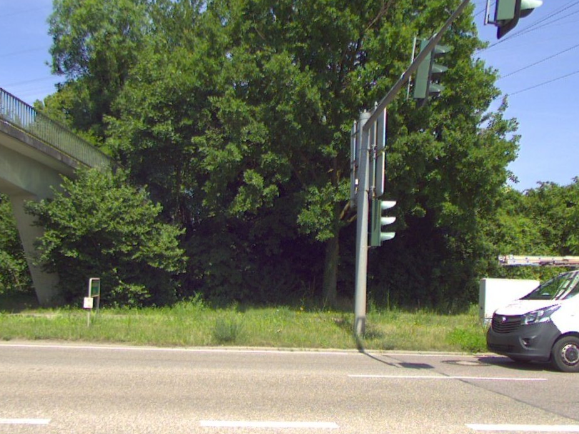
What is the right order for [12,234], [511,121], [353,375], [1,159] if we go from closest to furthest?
[353,375], [1,159], [511,121], [12,234]

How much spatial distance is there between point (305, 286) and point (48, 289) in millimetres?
10808

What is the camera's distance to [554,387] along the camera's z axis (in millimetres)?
9359

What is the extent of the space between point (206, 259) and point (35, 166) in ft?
23.3

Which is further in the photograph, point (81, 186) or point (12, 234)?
point (12, 234)

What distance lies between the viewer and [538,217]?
30.1 meters

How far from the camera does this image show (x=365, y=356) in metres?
12.8

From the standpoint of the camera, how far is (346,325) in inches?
644

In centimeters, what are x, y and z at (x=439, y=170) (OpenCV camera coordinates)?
(518, -153, 2273)

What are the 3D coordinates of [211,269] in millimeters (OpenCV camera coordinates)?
(-2990, 1900, 23379)

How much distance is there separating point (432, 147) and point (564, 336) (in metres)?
10.1

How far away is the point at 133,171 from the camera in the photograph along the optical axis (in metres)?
22.9

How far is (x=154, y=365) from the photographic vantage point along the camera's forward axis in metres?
10.1

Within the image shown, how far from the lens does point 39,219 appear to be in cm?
2123

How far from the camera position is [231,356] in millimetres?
11912

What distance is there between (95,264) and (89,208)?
2.06 meters

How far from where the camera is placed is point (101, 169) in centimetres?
2467

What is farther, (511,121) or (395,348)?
(511,121)

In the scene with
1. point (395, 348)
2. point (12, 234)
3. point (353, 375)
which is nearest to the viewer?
point (353, 375)

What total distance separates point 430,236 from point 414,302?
11.6 ft

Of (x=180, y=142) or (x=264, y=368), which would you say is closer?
(x=264, y=368)

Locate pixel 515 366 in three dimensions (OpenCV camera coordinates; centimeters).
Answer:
(418, 270, 1194)

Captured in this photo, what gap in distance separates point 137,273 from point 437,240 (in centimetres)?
1386
